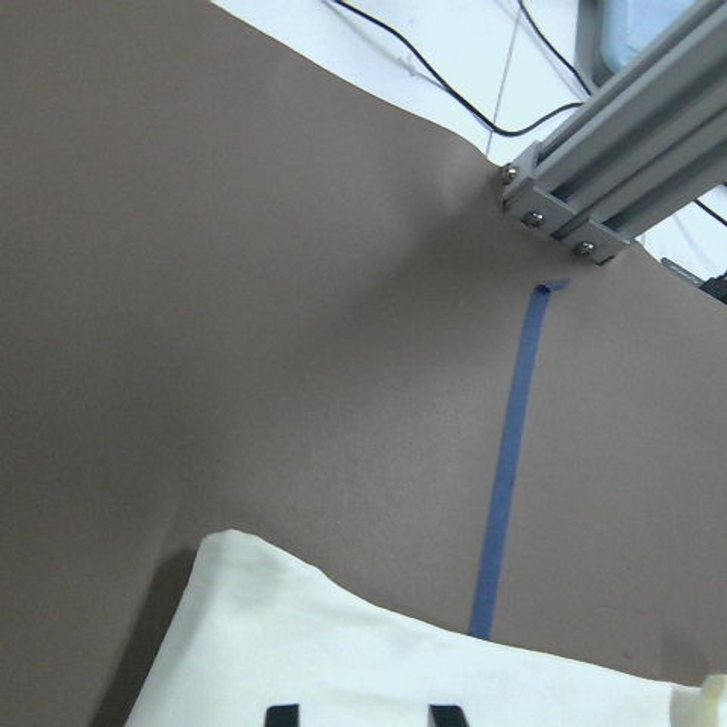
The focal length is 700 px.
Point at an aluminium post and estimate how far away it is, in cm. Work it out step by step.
Pixel: (647, 120)
Endpoints: (622, 71), (720, 183)
Size in pixels = √((720 − 622)² + (183 − 71)²) = 149 px
Real size ≈ 6.5 cm
Depth = focal length × real size ÷ size in pixels = 700 × 6.5 ÷ 149 = 30.5 cm
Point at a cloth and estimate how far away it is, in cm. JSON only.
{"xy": [362, 667], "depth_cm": 24.5}
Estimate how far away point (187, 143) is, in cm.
29.4
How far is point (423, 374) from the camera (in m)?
0.301
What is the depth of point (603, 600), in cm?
29.8
